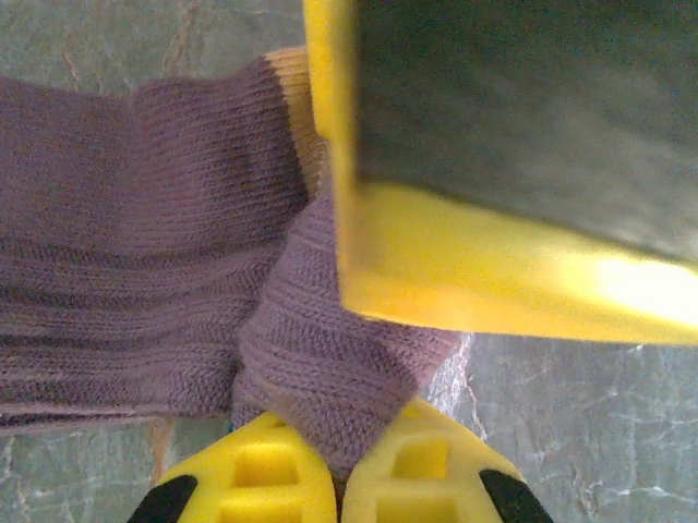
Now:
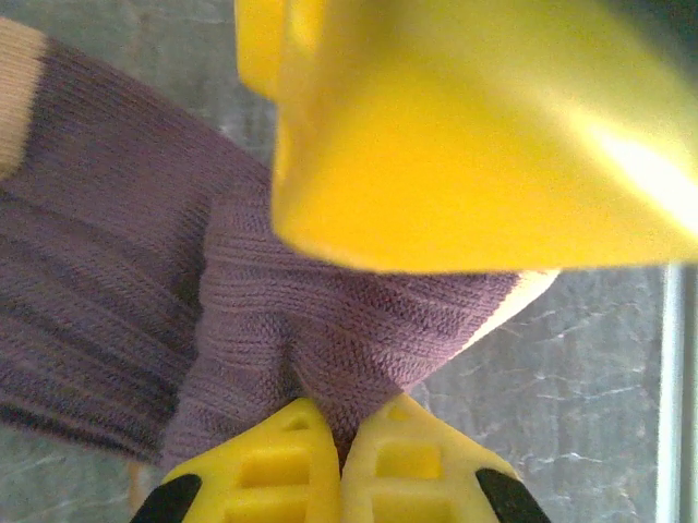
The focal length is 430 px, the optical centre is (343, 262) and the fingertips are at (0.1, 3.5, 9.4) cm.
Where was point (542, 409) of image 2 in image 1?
[615, 430]
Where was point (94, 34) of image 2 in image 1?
[146, 27]
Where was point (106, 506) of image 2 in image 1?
[130, 486]
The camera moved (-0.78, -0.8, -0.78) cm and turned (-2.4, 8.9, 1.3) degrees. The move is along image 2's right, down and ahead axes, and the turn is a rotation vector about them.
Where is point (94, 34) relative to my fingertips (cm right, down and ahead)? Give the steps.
Same point in image 1: (146, 27)
Lens distortion: small
With the camera's turn undone = (146, 27) rotated by (2.4, -8.9, -1.3) degrees = (45, -14)
Parallax in x = 45 - 94 = -49 px
Pixels from centre = 45 - 343 = -298 px
Depth = (focal length × move right - pixels from centre × move ahead) / parallax = (430 × (-0.78) - (-298) × (-0.78)) / (-49) = (-335.4 - 232.44) / (-49) = -567.84 / (-49) = 11.6 cm
Right of the camera = (x - centre x) × depth / focal length = (94 - 343) × 11.6 / 430 = -6.7 cm
Down from the camera = (y - centre y) × depth / focal length = (34 - 262) × 11.6 / 430 = -6.2 cm
From the fingertips = (right, down, depth) - fingertips = (-6.7, -6.2, 11.6) - (0.1, 3.5, 9.4) = (-6.8, -9.7, 2.2) cm
Between the fingers? no
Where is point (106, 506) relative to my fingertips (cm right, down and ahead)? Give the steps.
Same point in image 1: (130, 486)
Lens distortion: small
With the camera's turn undone = (130, 486) rotated by (2.4, -8.9, -1.3) degrees = (51, 489)
Parallax in x = 51 - 106 = -55 px
Pixels from centre = 51 - 343 = -292 px
Depth = (focal length × move right - pixels from centre × move ahead) / parallax = (430 × (-0.78) - (-292) × (-0.78)) / (-55) = (-335.4 - 227.76) / (-55) = -563.16 / (-55) = 10.2 cm
Right of the camera = (x - centre x) × depth / focal length = (106 - 343) × 10.2 / 430 = -5.6 cm
Down from the camera = (y - centre y) × depth / focal length = (506 - 262) × 10.2 / 430 = 5.8 cm
From the fingertips = (right, down, depth) - fingertips = (-5.6, 5.8, 10.2) - (0.1, 3.5, 9.4) = (-5.7, 2.3, 0.8) cm
Between the fingers? no
